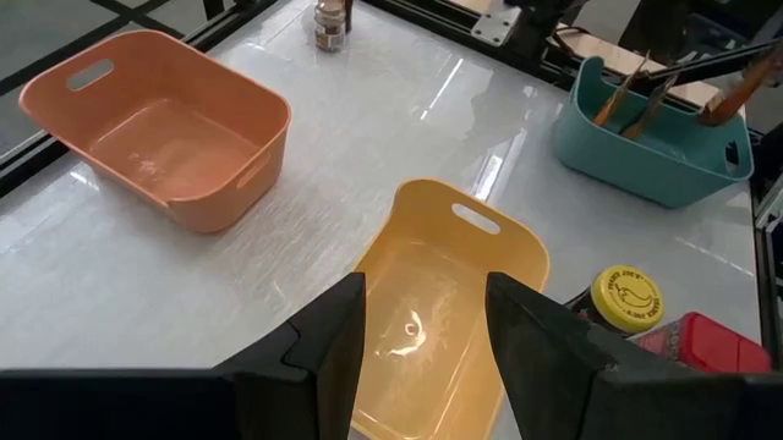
Wrist camera view: which way, up or down, to aim the gripper at the jar seen at (620, 301)? Answer: down
Tell me the sideways distance I'd have to cover to line up with the jar seen at (620, 301). Roughly is fine. Answer: right: 15 cm
what's the forward distance to the jar seen at (620, 301) from the fingertips along the gripper's axis
Roughly is fine. Answer: about 15 cm
